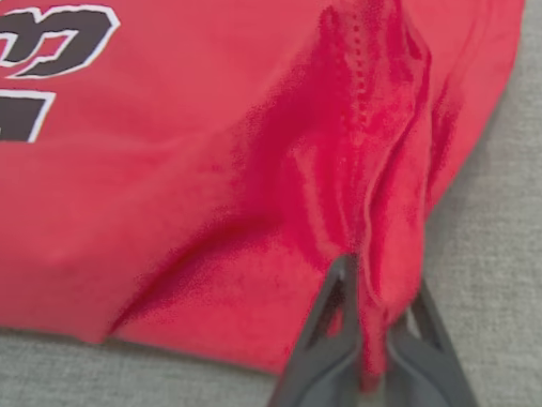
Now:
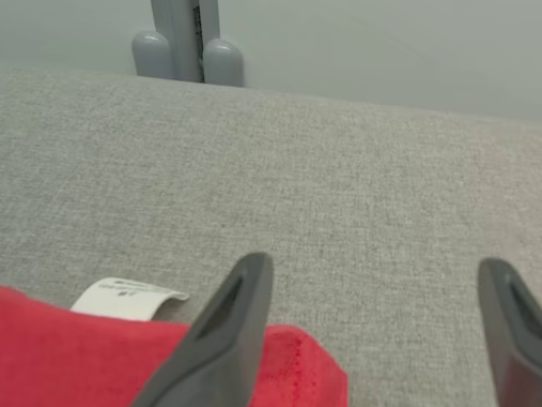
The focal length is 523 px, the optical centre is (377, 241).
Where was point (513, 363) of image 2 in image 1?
on the gripper
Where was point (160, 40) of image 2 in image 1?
out of view
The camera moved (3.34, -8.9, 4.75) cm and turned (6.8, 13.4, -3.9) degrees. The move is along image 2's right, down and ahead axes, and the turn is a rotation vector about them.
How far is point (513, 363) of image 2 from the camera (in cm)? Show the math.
In image 1: it moves with the camera, so can't triangulate
Estimated depth: about 8.3 cm
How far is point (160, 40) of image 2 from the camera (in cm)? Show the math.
In image 1: out of view, so can't triangulate
Estimated depth: about 50.8 cm
